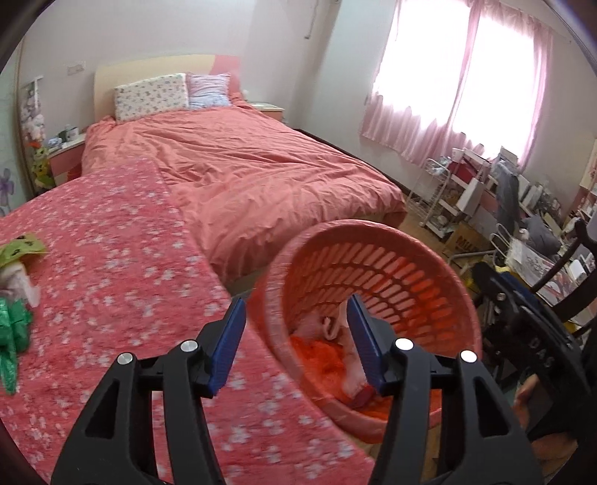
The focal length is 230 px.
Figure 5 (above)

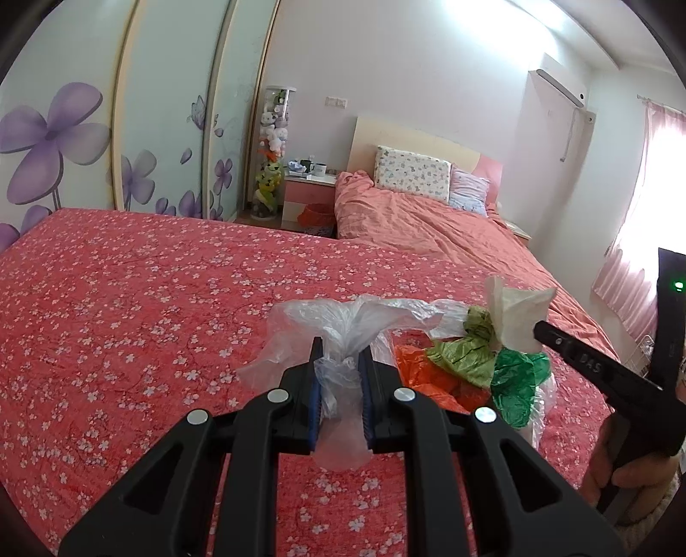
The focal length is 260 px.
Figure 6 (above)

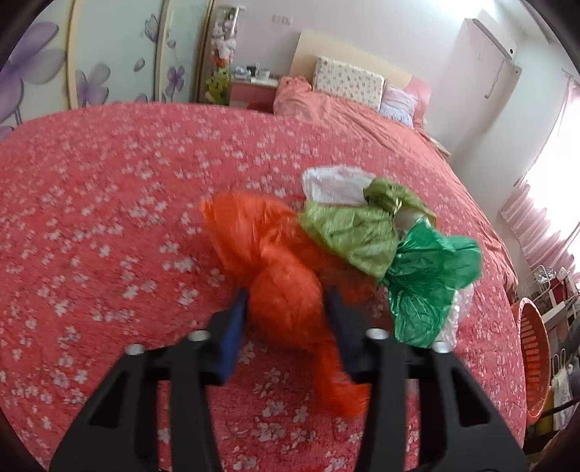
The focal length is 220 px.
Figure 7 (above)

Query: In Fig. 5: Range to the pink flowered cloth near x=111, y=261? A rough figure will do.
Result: Depth: 0.18 meters.
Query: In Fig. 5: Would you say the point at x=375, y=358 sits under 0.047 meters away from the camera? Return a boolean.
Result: False
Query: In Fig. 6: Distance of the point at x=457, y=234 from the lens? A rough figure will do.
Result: Depth: 1.54 meters.
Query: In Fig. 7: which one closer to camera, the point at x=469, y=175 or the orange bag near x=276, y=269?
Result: The nearer one is the orange bag near x=276, y=269.
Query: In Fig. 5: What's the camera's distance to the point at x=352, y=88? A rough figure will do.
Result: The point at x=352, y=88 sits about 2.21 meters away.
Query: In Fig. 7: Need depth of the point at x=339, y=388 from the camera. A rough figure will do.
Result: Maybe 0.09 meters.
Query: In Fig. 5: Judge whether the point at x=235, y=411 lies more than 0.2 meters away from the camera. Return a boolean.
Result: False
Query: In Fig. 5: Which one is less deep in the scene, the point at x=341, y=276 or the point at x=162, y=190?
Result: The point at x=162, y=190, it seems.
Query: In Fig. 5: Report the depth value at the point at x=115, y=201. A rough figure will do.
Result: Approximately 0.24 meters.
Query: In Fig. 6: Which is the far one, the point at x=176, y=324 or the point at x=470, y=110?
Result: The farther one is the point at x=470, y=110.
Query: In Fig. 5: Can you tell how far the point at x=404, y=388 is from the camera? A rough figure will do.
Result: Its depth is about 0.05 meters.
